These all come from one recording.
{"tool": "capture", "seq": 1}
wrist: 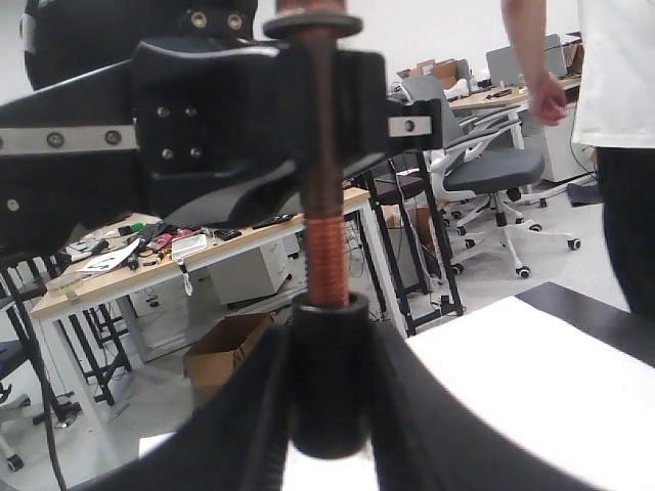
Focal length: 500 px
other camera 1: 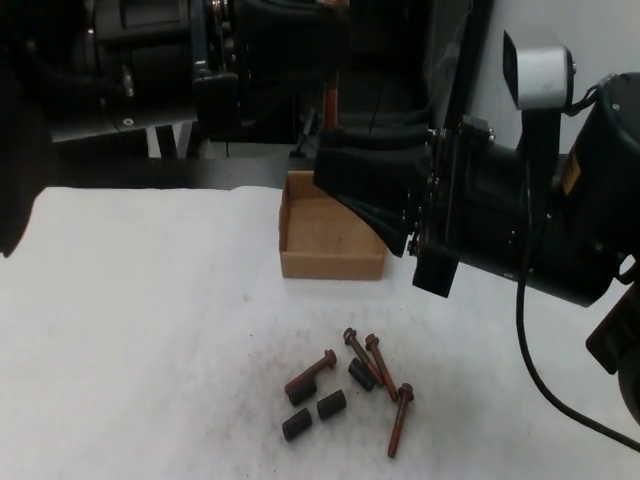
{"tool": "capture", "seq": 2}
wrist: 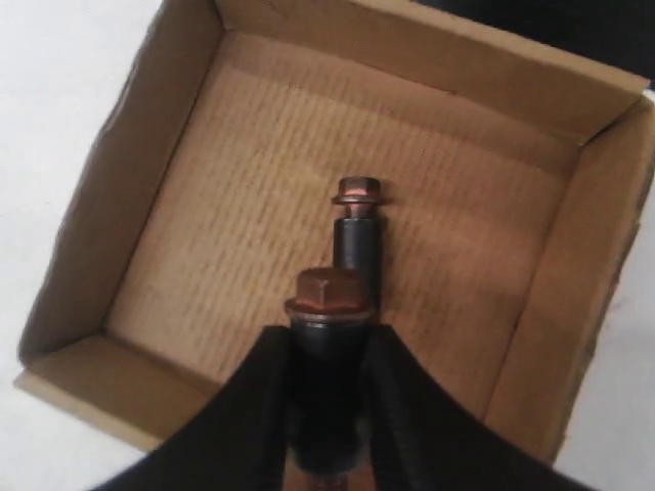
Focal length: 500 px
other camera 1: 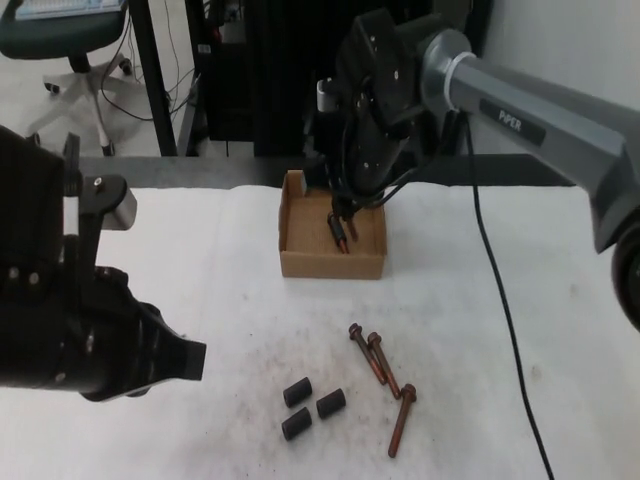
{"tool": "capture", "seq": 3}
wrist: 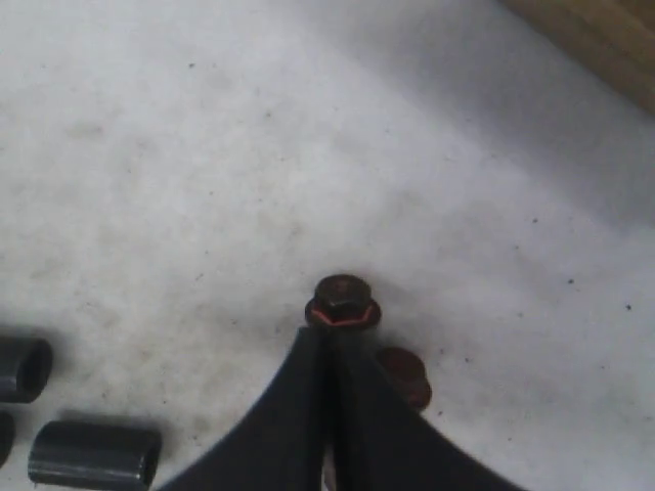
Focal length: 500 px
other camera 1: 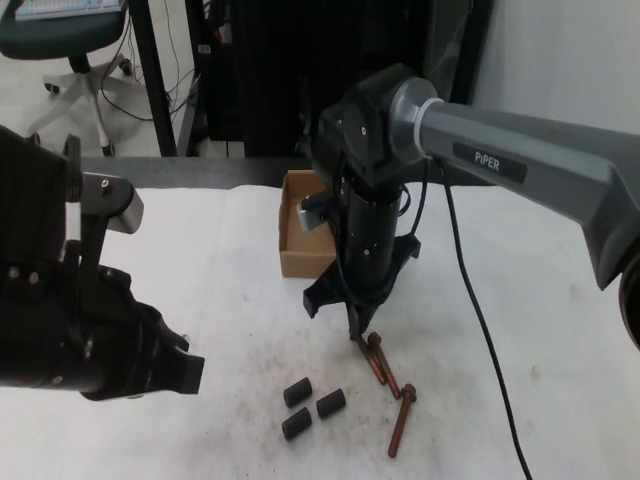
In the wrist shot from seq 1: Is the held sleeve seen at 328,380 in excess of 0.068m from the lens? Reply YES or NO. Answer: YES.
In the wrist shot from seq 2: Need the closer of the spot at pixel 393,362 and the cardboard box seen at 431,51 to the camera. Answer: Pretty sure it's the spot at pixel 393,362.
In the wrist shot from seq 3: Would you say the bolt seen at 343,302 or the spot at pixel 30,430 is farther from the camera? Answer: The spot at pixel 30,430 sits farther back.
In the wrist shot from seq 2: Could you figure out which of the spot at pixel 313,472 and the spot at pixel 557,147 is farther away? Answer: The spot at pixel 557,147 sits farther back.
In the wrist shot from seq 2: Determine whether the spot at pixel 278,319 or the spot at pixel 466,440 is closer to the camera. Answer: the spot at pixel 466,440
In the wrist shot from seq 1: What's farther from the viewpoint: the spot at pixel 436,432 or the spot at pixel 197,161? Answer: The spot at pixel 197,161 is the farther one.
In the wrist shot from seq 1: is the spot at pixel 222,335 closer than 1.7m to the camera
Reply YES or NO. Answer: NO.
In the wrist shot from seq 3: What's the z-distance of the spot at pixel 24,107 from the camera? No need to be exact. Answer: 0.13m, roughly.
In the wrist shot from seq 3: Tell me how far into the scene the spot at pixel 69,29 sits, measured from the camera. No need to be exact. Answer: Roughly 0.12m.
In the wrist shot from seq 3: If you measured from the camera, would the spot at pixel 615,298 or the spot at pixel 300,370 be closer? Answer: The spot at pixel 300,370 is closest.
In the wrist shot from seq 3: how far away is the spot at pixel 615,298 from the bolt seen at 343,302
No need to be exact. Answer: Best guess: 0.08m.
